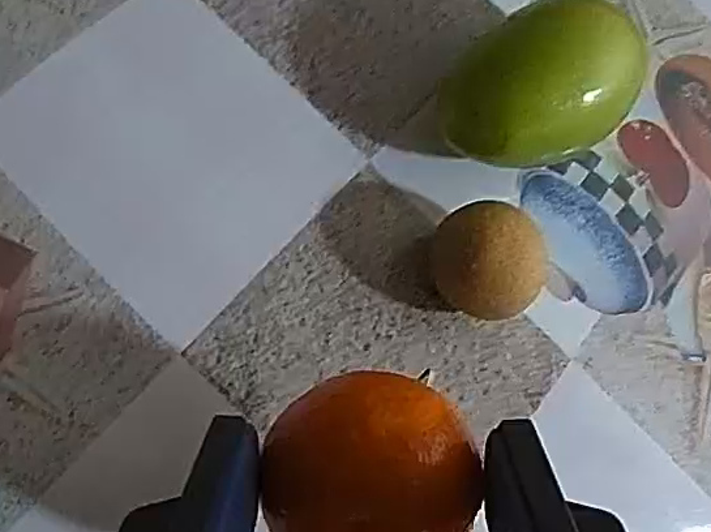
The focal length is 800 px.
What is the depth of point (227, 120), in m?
0.173
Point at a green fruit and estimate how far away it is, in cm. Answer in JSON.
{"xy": [542, 80], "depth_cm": 16.4}
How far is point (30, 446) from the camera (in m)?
0.139
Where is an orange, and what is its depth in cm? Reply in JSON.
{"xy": [372, 479], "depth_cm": 11.2}
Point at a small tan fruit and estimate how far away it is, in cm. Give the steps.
Pixel: (489, 257)
Opposite edges: (428, 273), (547, 251)
Apparent span = sqrt((547 - 428)**2 + (273 - 251)**2) = 121 px
Actual span ~ 2.5 cm
Distance from the camera = focal length * actual span / apparent span = 800 * 2.5 / 121 = 16.5 cm
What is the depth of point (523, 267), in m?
0.162
